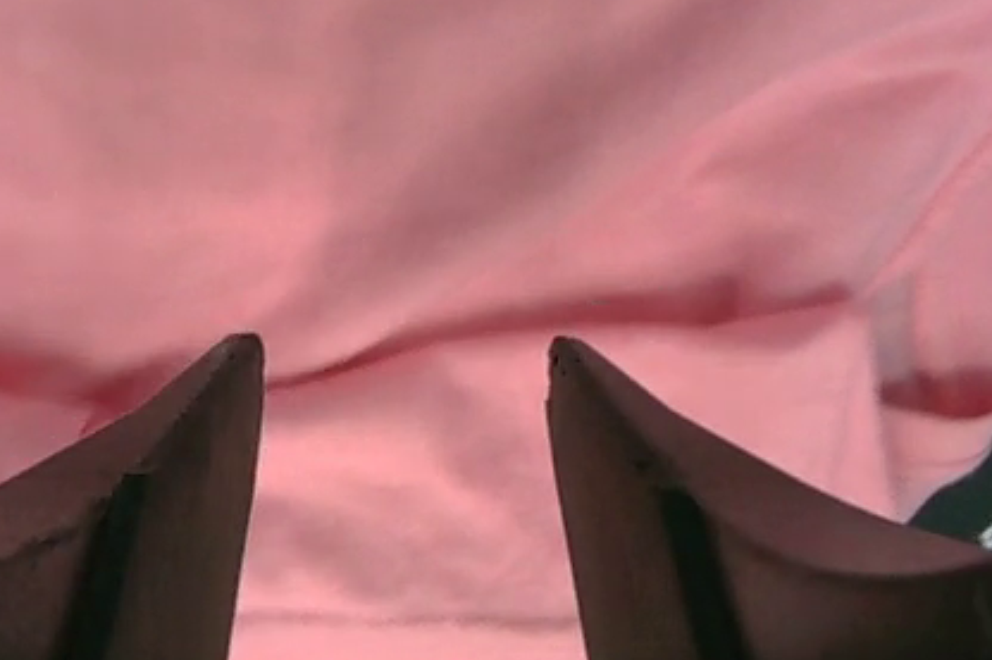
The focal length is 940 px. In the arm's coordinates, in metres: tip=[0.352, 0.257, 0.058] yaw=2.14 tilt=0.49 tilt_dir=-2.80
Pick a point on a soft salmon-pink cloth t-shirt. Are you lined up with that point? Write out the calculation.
Soft salmon-pink cloth t-shirt: at (48, 84)
Spot straight below the gripper: (377, 256)
Offset right in the picture ≈ -0.058 m
Offset up in the picture ≈ 0.038 m
Picture right, in the arm's axes = (cos(yaw), sin(yaw)) = (cos(2.14), sin(2.14)) = (-0.539, 0.842)
Picture up, in the arm's axes = (-sin(yaw), cos(yaw)) = (-0.842, -0.539)
Move = offset right × picture right + offset up × picture up = -0.058 × (-0.539, 0.842) + 0.038 × (-0.842, -0.539) = (-0.001, -0.069) m
Target = tip + move = (0.352, 0.257) + (-0.001, -0.069) = (0.351, 0.188) m
Distance to move = √((-0.001)² + (-0.069)²) = 0.069 m
Lined up (within 0.02 m)? 0.069 ≥ 0.02, so no
